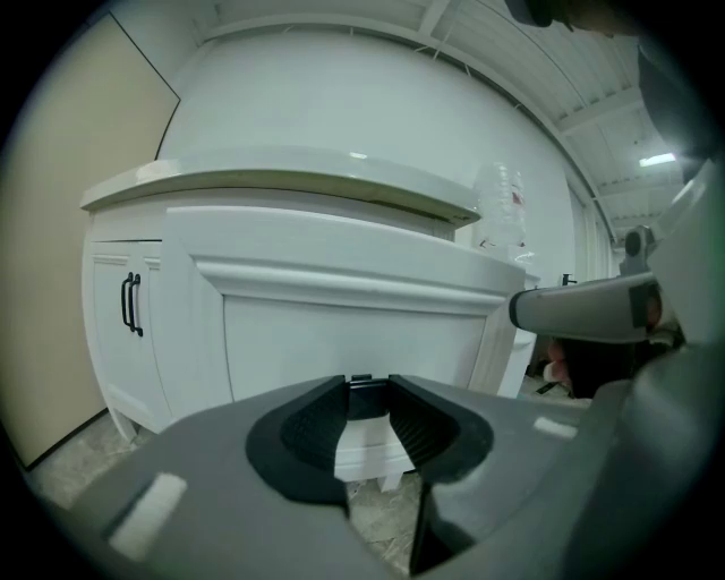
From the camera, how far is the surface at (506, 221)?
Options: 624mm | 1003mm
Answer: 624mm
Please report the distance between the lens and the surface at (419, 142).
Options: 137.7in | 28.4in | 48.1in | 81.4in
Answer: 28.4in
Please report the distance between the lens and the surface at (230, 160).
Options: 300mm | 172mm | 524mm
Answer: 172mm
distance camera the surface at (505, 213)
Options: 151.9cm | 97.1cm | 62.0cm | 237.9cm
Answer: 62.0cm
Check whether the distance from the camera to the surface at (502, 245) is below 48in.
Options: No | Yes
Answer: Yes
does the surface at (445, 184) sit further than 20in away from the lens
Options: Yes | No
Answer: No
